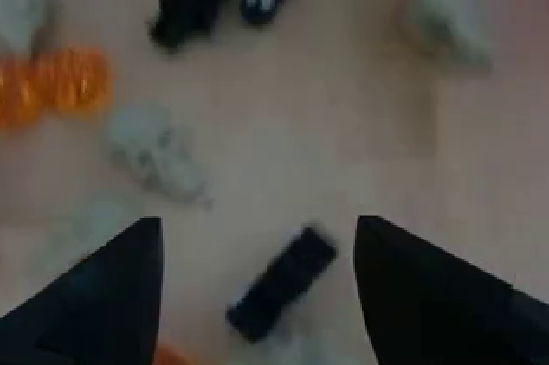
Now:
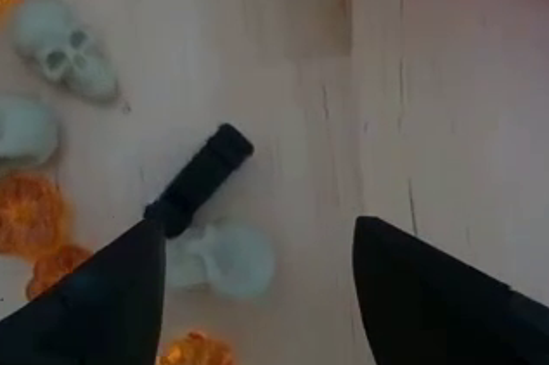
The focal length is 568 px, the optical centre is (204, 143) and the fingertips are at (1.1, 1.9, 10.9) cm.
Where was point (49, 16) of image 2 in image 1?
[139, 121]
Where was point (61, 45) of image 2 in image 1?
[149, 147]
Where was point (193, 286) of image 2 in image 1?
out of view
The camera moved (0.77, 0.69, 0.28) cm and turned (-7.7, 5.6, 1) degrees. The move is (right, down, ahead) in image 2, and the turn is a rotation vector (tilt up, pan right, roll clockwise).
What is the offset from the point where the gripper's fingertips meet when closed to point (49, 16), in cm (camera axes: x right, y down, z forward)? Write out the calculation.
Match in image 1: (139, 121)
Lens distortion: small
With the camera's turn undone = (139, 121) rotated by (7.7, -5.6, -1) degrees = (79, 44)
Shift in x = 79 - 49 = 30 px
Pixels from centre = 79 - 204 = -125 px
Depth = (focal length * move right - pixels from centre * move ahead) / shift = (568 * 0.77 - (-125) * 0.28) / 30 = (437.36 - (-35)) / 30 = 472.36 / 30 = 15.7 cm
Right of the camera = (x - centre x) * depth / focal length = (49 - 204) * 15.7 / 568 = -4.3 cm
Down from the camera = (y - centre y) * depth / focal length = (16 - 143) * 15.7 / 568 = -3.5 cm
From the fingertips = (right, down, depth) - fingertips = (-4.3, -3.5, 15.7) - (1.1, 1.9, 10.9) = (-5.4, -5.4, 4.8) cm
Between the fingers? no
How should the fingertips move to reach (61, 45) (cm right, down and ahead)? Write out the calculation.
Match in image 1: (149, 147)
Lens distortion: small
With the camera's turn undone = (149, 147) rotated by (7.7, -5.6, -1) degrees = (91, 71)
Shift in x = 91 - 61 = 30 px
Pixels from centre = 91 - 204 = -113 px
Depth = (focal length * move right - pixels from centre * move ahead) / shift = (568 * 0.77 - (-113) * 0.28) / 30 = (437.36 - (-31.64)) / 30 = 469 / 30 = 15.6 cm
Right of the camera = (x - centre x) * depth / focal length = (61 - 204) * 15.6 / 568 = -3.9 cm
Down from the camera = (y - centre y) * depth / focal length = (45 - 143) * 15.6 / 568 = -2.7 cm
From the fingertips = (right, down, depth) - fingertips = (-3.9, -2.7, 15.6) - (1.1, 1.9, 10.9) = (-5.0, -4.6, 4.7) cm
Between the fingers? no
